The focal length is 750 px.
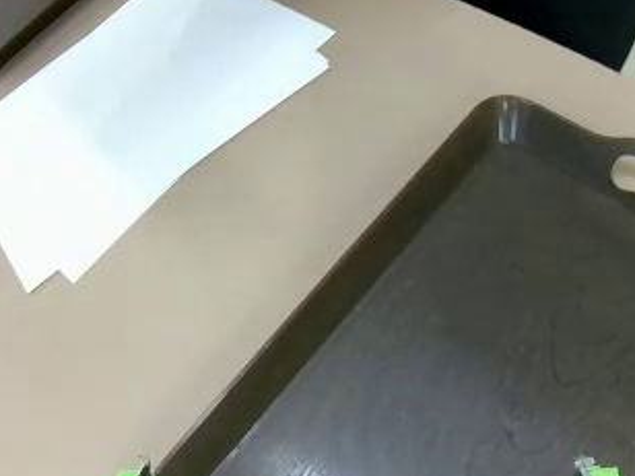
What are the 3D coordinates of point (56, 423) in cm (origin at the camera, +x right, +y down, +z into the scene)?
(-18.2, 12.7, 48.4)

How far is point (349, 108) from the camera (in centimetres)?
57.1

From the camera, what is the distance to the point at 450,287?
47.2 centimetres

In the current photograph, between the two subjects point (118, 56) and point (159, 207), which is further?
point (118, 56)

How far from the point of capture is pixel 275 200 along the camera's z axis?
1.772ft

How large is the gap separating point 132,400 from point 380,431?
0.555 feet

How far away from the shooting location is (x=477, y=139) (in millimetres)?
510

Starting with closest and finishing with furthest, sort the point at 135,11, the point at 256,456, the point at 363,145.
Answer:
the point at 256,456, the point at 363,145, the point at 135,11

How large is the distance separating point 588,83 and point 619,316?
0.651 ft

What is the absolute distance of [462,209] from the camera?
49.9 cm

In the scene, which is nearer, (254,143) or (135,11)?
(254,143)

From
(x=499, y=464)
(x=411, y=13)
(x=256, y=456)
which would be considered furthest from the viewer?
(x=411, y=13)

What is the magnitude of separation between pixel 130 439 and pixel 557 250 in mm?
307

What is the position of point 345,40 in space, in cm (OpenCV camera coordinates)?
(2.2, -16.6, 61.0)

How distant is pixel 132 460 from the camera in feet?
1.509

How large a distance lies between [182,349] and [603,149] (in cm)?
31.9

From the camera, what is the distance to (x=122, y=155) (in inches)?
23.38

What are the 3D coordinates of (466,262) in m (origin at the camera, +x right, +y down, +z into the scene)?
(0.097, 0.016, 0.479)

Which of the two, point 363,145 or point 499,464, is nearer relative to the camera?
point 499,464

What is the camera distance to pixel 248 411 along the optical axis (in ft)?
1.464

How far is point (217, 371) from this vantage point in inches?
18.90

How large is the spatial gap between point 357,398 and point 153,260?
188 mm

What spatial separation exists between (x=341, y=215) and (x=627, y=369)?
222 millimetres
